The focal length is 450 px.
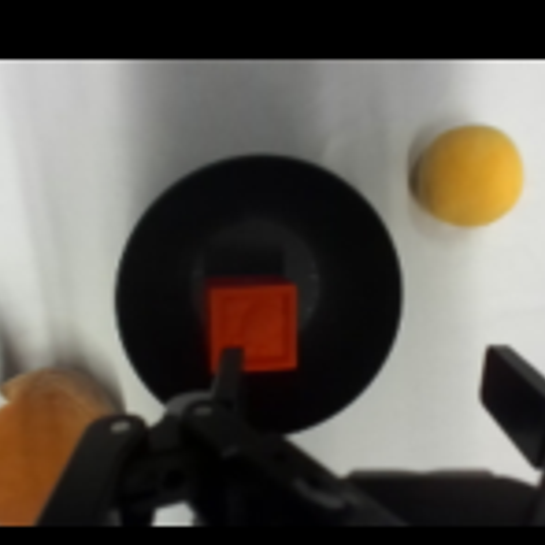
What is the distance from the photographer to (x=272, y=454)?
88mm

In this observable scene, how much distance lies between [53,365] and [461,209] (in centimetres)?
29.4

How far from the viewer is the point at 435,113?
12.61 inches

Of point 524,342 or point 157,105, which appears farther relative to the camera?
point 524,342

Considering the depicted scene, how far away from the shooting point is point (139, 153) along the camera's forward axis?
0.305 meters

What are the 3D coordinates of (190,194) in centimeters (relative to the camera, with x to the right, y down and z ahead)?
(-4.7, -4.5, 26.4)

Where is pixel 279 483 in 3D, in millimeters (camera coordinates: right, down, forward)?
(1, 38, 80)

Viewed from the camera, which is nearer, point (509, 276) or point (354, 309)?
point (354, 309)

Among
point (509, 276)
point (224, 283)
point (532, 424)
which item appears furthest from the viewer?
point (509, 276)

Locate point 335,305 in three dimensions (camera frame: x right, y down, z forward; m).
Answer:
(0.045, 0.024, 0.315)

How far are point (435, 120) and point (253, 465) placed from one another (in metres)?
0.302

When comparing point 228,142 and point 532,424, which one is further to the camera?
point 228,142

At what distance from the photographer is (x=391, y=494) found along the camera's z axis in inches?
3.33

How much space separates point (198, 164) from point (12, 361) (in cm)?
18.5

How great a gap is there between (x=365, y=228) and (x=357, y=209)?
14mm

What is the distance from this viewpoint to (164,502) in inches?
4.28

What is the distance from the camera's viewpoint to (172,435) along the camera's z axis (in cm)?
10.9

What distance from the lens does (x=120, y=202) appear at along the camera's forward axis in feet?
1.006

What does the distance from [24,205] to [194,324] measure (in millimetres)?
135

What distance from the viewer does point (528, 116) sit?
0.327 metres

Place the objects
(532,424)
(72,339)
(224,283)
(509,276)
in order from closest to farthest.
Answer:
(532,424) < (224,283) < (72,339) < (509,276)

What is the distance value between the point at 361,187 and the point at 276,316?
118mm

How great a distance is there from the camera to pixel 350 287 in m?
0.306
